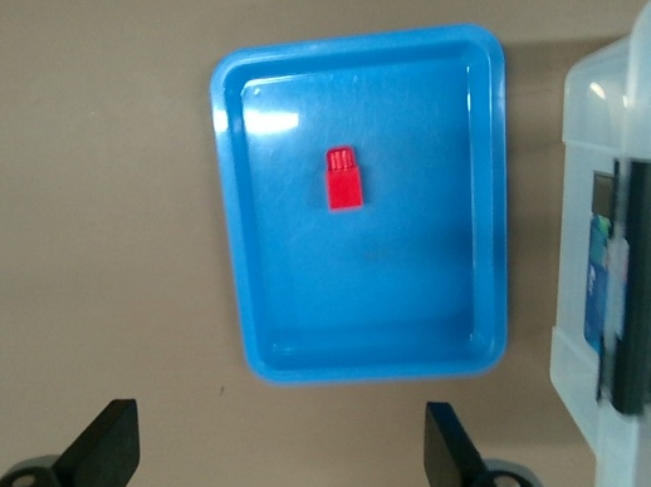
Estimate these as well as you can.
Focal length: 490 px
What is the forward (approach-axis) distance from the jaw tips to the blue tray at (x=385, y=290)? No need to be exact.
14 in
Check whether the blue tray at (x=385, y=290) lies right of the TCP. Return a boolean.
true
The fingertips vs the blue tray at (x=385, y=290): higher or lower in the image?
lower
